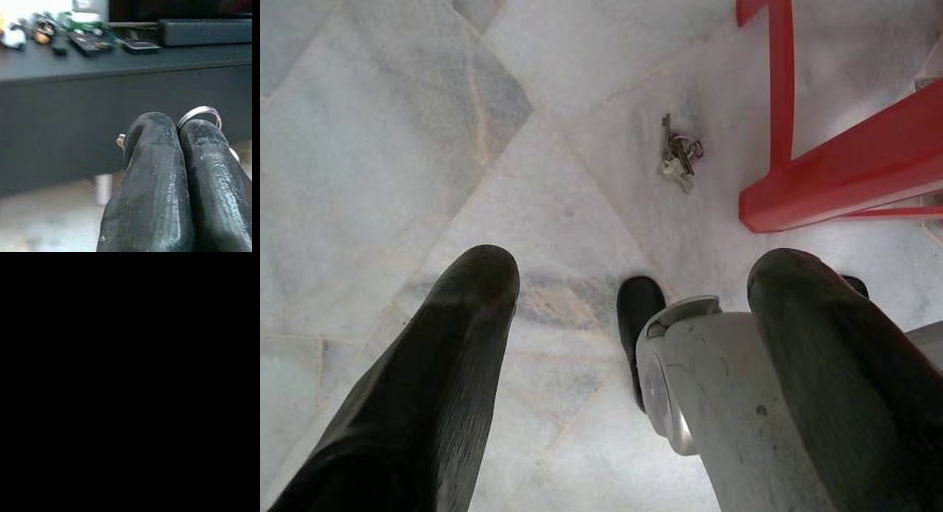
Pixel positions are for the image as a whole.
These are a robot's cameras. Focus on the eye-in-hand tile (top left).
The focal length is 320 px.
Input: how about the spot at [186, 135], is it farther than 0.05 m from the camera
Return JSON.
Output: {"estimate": true}
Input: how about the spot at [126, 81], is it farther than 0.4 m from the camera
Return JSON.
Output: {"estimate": true}
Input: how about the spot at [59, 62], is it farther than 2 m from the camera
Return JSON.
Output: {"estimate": false}
